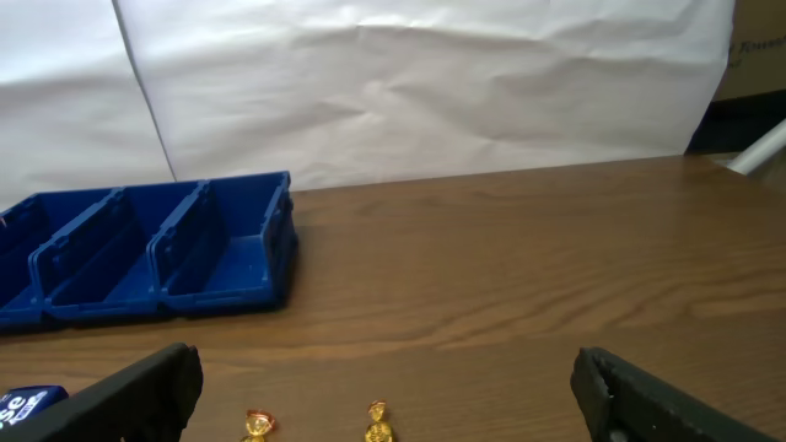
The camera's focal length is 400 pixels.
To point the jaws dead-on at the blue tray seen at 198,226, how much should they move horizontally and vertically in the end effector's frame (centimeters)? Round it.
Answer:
21 cm left, then 13 cm down
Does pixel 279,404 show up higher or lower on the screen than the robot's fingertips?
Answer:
lower
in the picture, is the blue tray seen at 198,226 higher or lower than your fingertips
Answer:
higher
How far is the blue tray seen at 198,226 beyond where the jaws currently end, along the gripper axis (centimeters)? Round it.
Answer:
29 cm
